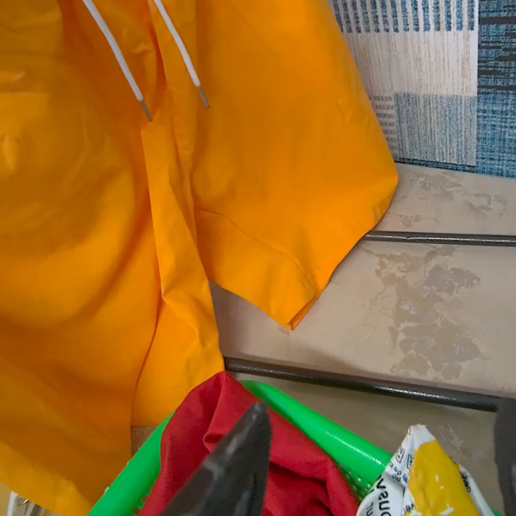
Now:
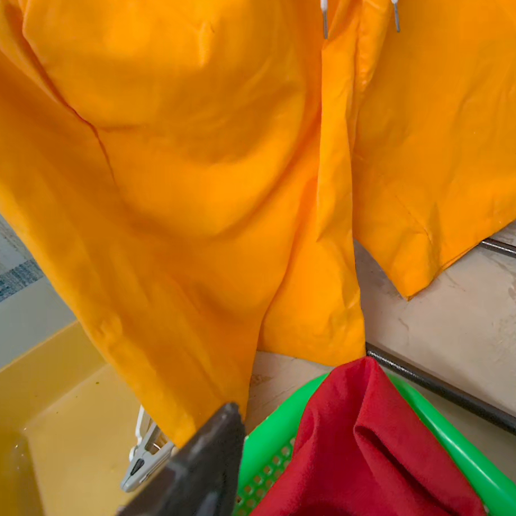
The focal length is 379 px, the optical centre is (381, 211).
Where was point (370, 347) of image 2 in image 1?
[250, 363]
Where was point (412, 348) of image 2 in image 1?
[294, 350]
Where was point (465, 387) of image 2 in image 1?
[343, 369]
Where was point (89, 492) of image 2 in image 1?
out of view
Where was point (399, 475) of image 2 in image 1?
hidden
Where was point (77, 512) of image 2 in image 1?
out of view
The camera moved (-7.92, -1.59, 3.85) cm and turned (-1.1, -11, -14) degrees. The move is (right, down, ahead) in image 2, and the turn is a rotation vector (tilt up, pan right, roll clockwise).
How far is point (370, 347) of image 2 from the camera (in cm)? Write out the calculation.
Same point in image 1: (250, 363)
Lens distortion: small, but non-square pixels can throw off triangulation
Estimated depth ≈ 39.9 cm
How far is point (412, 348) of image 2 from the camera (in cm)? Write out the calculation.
Same point in image 1: (294, 350)
Lens distortion: small, but non-square pixels can throw off triangulation
Estimated depth ≈ 39.6 cm
